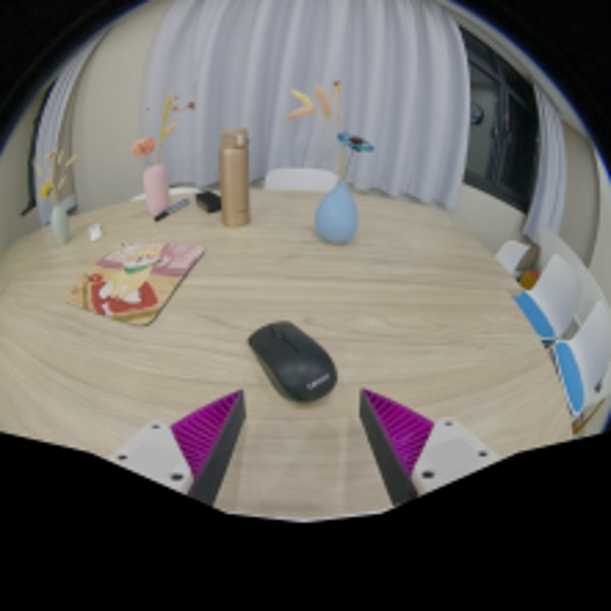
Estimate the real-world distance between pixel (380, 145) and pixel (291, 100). 47.5 centimetres
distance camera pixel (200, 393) 21.6 centimetres
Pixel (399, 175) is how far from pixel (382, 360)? 107.9 centimetres
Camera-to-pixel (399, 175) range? 100.0 centimetres
